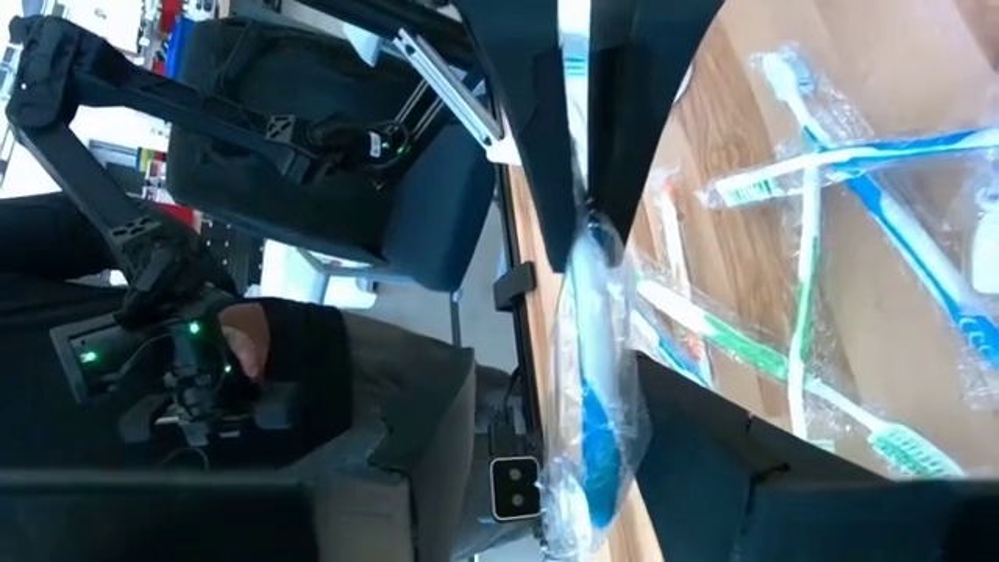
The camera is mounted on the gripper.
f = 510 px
how far ahead along the gripper direction is the toothbrush at 913,458
Measure in cm. -> Approximately 7.4 cm.
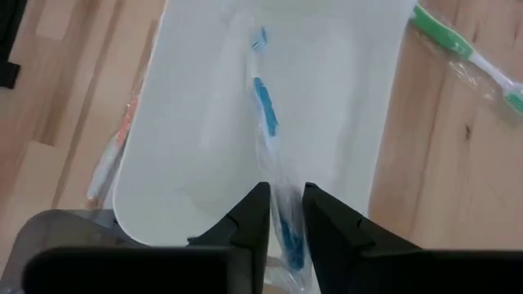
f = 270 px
how far ahead along the gripper direction is the toothbrush at 444,35
Measure in cm. -> Approximately 12.4 cm.
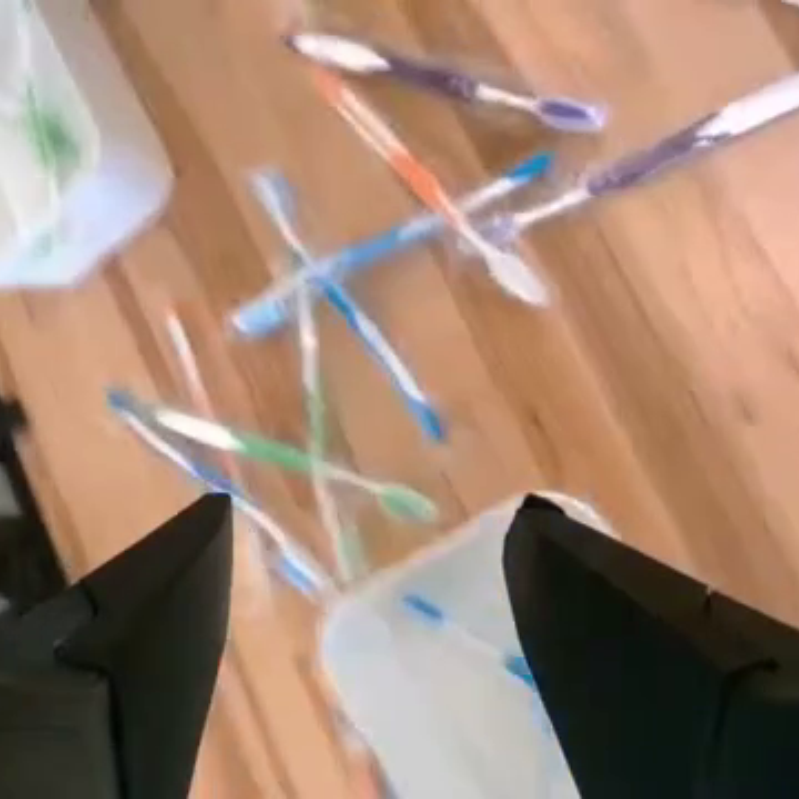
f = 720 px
how far ahead along the gripper direction is the toothbrush at 342,54
Measure in cm. -> Approximately 34.0 cm.
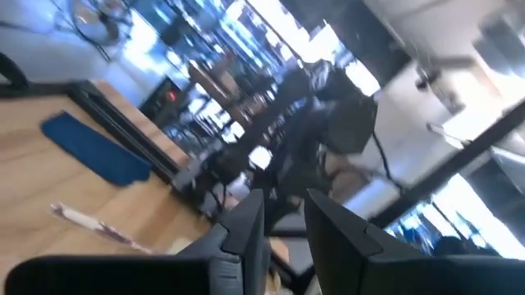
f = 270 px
how far ahead along the gripper direction is the purple-bristled brush at 61,211
Measure in cm. -> Approximately 23.5 cm.
